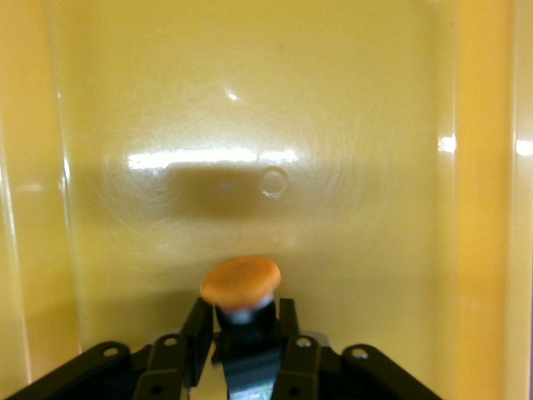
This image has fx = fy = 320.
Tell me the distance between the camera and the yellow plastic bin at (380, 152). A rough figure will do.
183 millimeters
